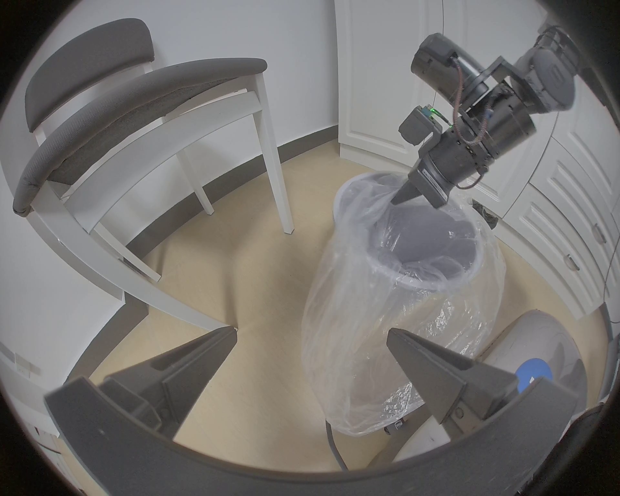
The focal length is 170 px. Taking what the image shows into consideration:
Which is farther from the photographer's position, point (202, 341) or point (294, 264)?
point (294, 264)

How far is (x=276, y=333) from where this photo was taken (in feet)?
1.149

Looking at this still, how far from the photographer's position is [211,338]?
7.2 centimetres

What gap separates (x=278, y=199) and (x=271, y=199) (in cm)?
24.3

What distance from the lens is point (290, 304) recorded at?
0.390m

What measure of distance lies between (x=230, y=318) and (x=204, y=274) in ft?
0.576

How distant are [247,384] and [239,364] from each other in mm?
47

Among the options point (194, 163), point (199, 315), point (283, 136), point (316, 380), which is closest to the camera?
point (199, 315)

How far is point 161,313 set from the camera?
0.380 metres

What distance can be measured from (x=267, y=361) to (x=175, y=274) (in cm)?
41.4

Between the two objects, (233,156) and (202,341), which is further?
(233,156)

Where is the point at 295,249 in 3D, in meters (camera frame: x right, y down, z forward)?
(-0.042, 0.004, 0.485)

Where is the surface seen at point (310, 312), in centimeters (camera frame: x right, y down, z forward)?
(0.1, 14.7, 37.2)

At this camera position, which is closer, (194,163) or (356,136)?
(194,163)

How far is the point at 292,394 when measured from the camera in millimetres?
271

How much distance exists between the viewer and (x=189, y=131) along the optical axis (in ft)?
0.474

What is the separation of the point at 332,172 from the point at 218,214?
0.532m

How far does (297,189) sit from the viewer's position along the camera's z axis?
0.667 meters

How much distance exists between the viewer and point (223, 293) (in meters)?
0.415

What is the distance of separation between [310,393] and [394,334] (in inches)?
12.15

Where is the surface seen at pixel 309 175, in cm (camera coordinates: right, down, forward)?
(-0.1, -33.2, 72.9)

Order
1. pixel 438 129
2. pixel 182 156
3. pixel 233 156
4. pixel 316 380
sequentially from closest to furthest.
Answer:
pixel 438 129 → pixel 316 380 → pixel 182 156 → pixel 233 156

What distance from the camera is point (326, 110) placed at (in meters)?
0.826
